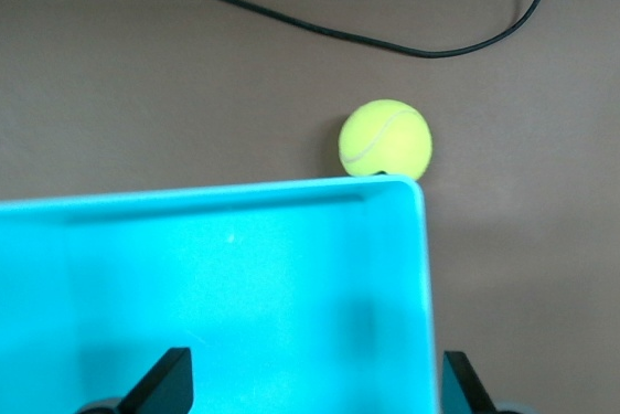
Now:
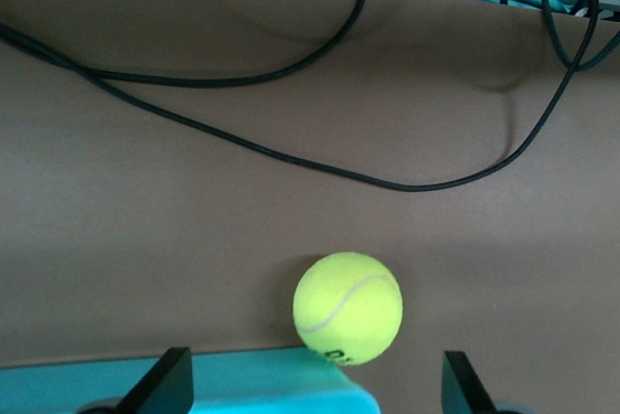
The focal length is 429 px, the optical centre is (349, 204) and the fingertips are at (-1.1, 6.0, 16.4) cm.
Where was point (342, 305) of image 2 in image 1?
[382, 131]
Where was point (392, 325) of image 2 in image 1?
[425, 152]
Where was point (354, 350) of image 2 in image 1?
[395, 169]
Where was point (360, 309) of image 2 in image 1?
[398, 134]
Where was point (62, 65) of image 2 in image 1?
out of view
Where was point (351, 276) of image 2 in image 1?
[388, 110]
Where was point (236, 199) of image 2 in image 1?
[282, 68]
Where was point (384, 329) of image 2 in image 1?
[419, 153]
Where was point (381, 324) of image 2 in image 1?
[416, 147]
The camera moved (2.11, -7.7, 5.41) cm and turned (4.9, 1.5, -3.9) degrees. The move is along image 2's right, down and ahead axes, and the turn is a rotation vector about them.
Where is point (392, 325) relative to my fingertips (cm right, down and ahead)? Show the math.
Same point in image 1: (425, 152)
Lens distortion: small
With the camera's turn undone = (425, 152) rotated by (-4.9, -1.5, 3.9) degrees = (415, 194)
Parallax in y = 194 - 325 = -131 px
Pixels from centre = 194 - 204 = -10 px
Depth = (focal length * move down - pixels from centre * move ahead) / parallax = (429 * (-7.7) - (-10) * 5.41) / (-131) = (-3303.3 - (-54.1)) / (-131) = -3249.2 / (-131) = 24.8 cm
Right of the camera = (x - centre x) * depth / focal length = (392 - 349) * 24.8 / 429 = 2.5 cm
Down from the camera = (y - centre y) * depth / focal length = (325 - 204) * 24.8 / 429 = 7.0 cm
From the fingertips = (right, down, depth) - fingertips = (2.5, 7.0, 24.8) - (-1.1, 6.0, 16.4) = (3.6, 1.0, 8.4) cm
Is that point where the fingertips would close? no
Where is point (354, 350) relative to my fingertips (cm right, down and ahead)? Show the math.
Same point in image 1: (395, 169)
Lens distortion: small
With the camera's turn undone = (395, 169) rotated by (-4.9, -1.5, 3.9) degrees = (385, 209)
Parallax in y = 209 - 350 = -141 px
Pixels from centre = 209 - 204 = 5 px
Depth = (focal length * move down - pixels from centre * move ahead) / parallax = (429 * (-7.7) - 5 * 5.41) / (-141) = (-3303.3 - 27.05) / (-141) = -3330.35 / (-141) = 23.6 cm
Right of the camera = (x - centre x) * depth / focal length = (354 - 349) * 23.6 / 429 = 0.3 cm
Down from the camera = (y - centre y) * depth / focal length = (350 - 204) * 23.6 / 429 = 8.0 cm
From the fingertips = (right, down, depth) - fingertips = (0.3, 8.0, 23.6) - (-1.1, 6.0, 16.4) = (1.4, 2.0, 7.2) cm
Is that point where the fingertips would close? no
